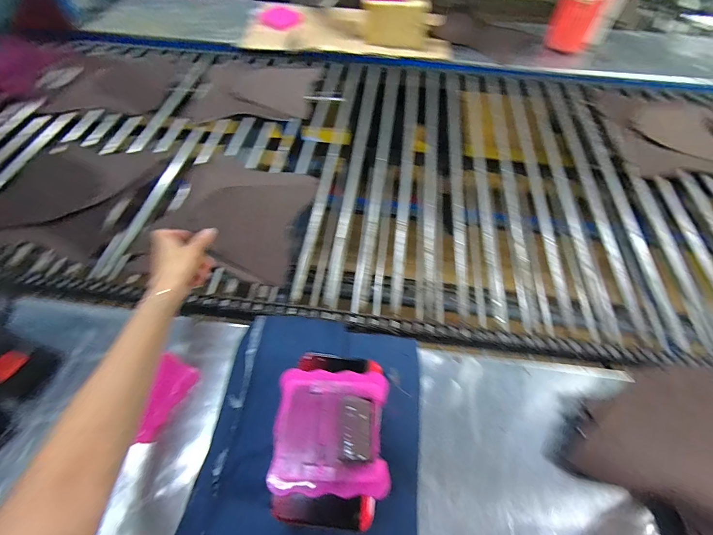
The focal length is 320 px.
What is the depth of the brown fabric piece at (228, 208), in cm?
62.5
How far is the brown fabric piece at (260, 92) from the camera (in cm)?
89.2
